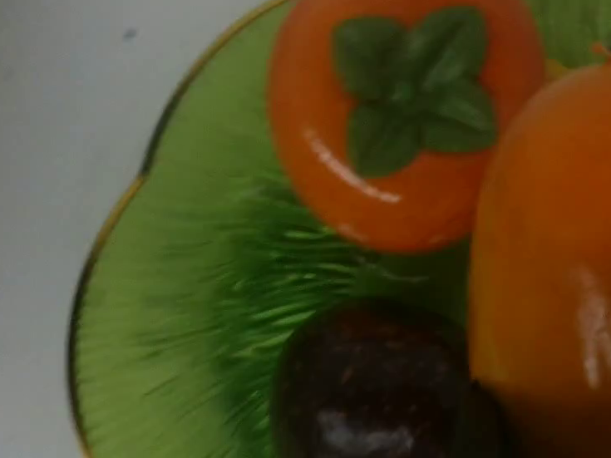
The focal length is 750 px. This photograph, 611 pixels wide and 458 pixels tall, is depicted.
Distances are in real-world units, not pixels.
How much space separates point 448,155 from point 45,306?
0.528 ft

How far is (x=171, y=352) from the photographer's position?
0.242 meters

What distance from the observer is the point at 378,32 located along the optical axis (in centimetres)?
20.4

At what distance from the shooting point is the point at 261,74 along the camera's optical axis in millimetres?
244

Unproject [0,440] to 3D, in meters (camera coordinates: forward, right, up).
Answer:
(0.273, -0.105, -0.074)

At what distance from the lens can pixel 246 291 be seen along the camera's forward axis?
0.836ft

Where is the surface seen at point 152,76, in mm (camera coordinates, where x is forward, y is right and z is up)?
(295, -56, 57)

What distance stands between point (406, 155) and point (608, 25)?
87mm

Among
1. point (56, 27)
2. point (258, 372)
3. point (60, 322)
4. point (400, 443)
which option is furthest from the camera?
point (56, 27)

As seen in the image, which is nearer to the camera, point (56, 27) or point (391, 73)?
point (391, 73)

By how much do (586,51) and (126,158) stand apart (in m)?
0.166

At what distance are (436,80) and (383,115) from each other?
1.7cm

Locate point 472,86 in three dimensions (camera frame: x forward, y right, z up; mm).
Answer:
(201, 45, 38)

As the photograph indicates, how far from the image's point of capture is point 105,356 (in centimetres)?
23.0

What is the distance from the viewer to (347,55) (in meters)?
0.204

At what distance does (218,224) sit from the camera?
0.250m

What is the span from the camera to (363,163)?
203mm

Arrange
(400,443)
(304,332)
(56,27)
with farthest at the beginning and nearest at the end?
(56,27) → (304,332) → (400,443)

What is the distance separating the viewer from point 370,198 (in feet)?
0.667

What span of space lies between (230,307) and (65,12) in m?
0.140

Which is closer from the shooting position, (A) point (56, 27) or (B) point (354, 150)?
(B) point (354, 150)

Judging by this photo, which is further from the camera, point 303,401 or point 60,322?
point 60,322

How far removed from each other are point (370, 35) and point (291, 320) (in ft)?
0.329
